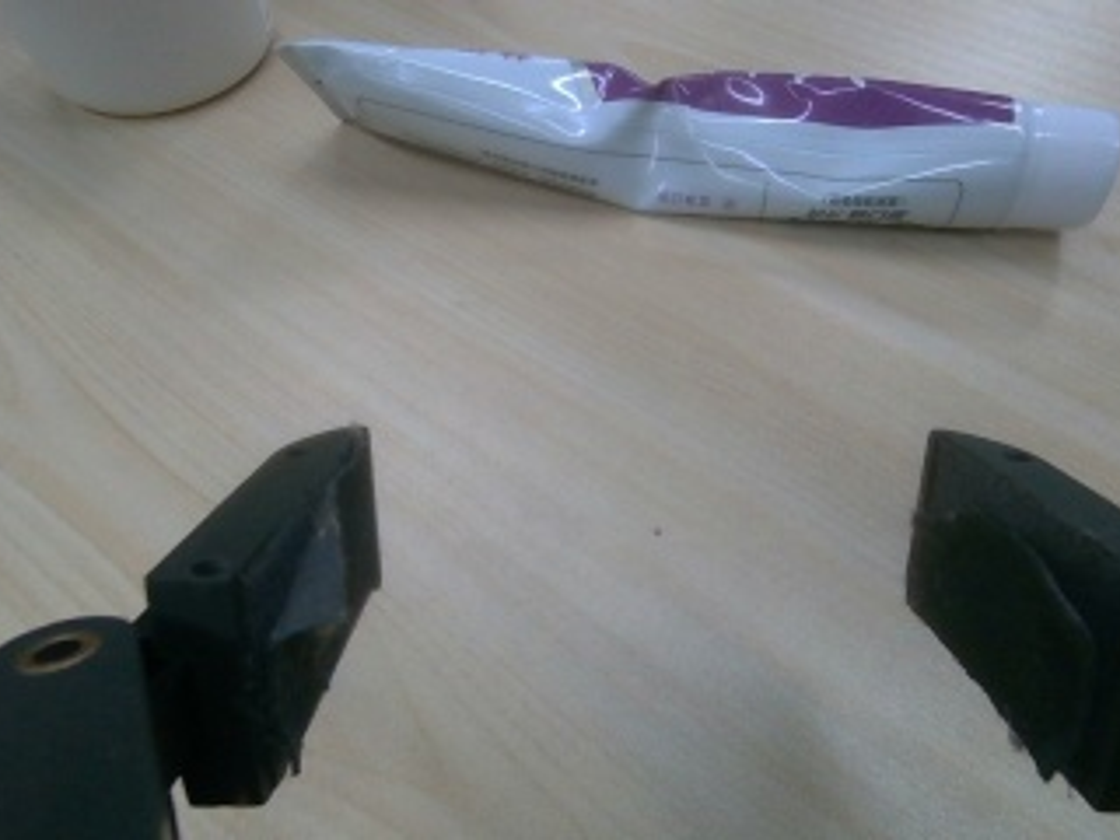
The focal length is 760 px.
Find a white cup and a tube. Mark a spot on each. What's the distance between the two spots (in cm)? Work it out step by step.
White cup: pixel (134, 57), depth ≈ 20.5 cm
Tube: pixel (712, 145), depth ≈ 18.5 cm
Difference in the image plane ≈ 15.6 cm
Depth difference = 20.5 - 18.5 = 2.0 cm
Distance = √(difference in the image plane² + depth difference²) = √(15.6² + 2.0²) = 15.7 cm
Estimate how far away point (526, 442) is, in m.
0.163
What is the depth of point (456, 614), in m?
0.143
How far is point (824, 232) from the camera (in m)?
0.194
